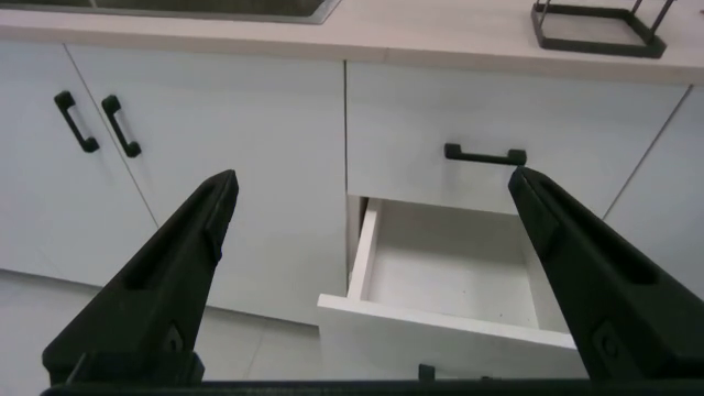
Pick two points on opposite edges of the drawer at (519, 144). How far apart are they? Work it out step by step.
Real size ≈ 36.2 cm
Edges: (347, 132), (644, 153)
Size in pixels = √((644 - 347)² + (153 - 132)²) = 298 px
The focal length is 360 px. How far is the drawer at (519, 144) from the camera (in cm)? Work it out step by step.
Depth = focal length × real size / size in pixels = 360 × 36.2 / 298 = 43.7 cm
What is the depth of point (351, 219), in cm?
58.9
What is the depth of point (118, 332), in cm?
6.8
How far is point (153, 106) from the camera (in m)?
0.507
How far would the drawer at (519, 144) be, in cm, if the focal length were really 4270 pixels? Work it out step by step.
Depth = focal length × real size / size in pixels = 4270 × 36.2 / 298 = 518.7 cm
